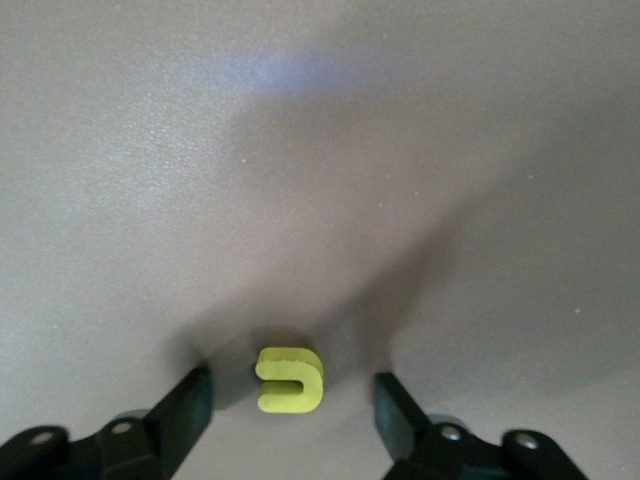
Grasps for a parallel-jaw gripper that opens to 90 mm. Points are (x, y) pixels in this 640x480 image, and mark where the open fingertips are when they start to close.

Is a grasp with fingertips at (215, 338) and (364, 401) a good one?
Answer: Yes

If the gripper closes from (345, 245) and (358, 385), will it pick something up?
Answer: No

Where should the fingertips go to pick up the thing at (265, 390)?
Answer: [[231, 375], [353, 378]]

